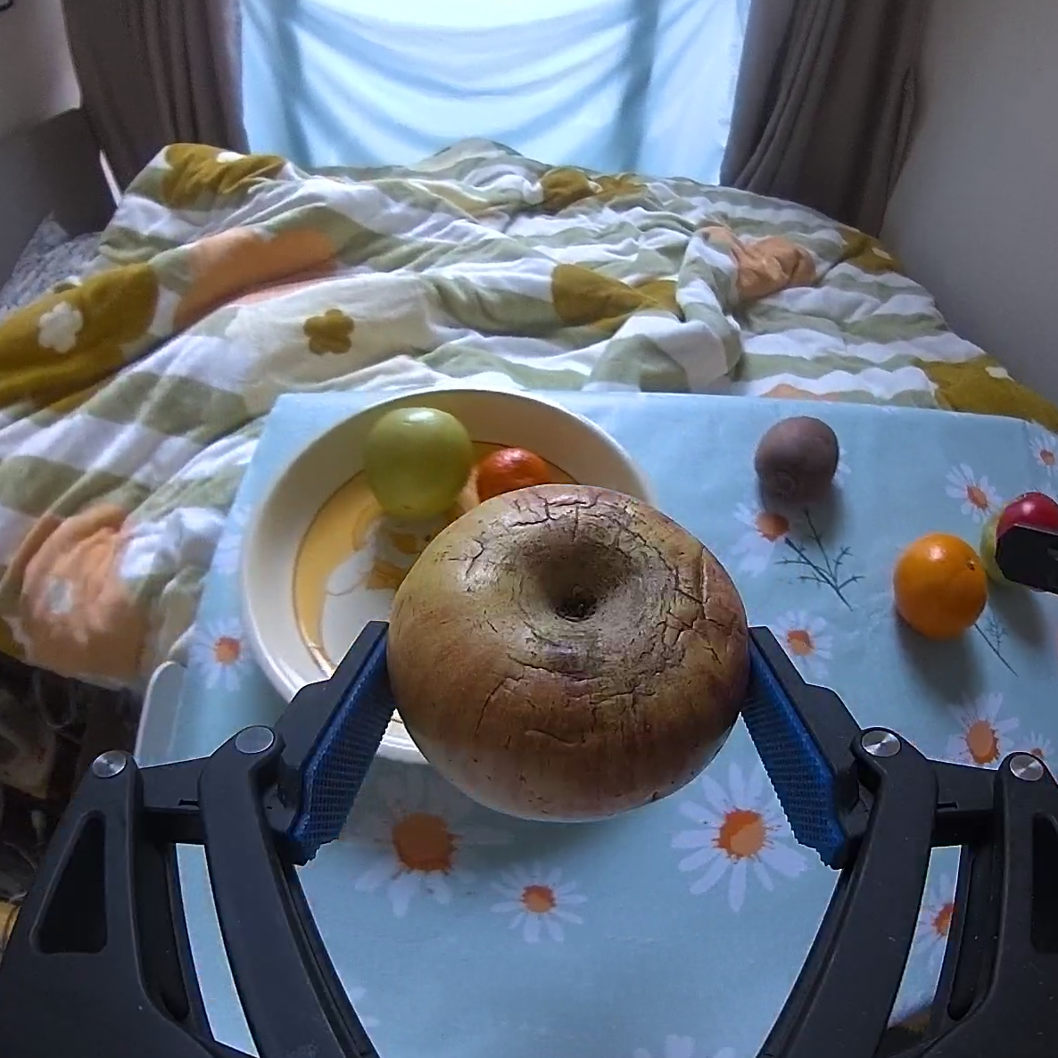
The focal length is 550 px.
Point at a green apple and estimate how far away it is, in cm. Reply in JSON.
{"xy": [417, 451], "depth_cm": 25.1}
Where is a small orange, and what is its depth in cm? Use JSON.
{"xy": [938, 580], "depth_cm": 23.5}
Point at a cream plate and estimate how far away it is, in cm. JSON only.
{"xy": [323, 559], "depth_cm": 25.7}
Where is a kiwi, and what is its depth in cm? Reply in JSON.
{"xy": [798, 455], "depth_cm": 29.6}
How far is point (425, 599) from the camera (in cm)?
9.4
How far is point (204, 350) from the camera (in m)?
0.567
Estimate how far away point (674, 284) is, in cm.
81.1
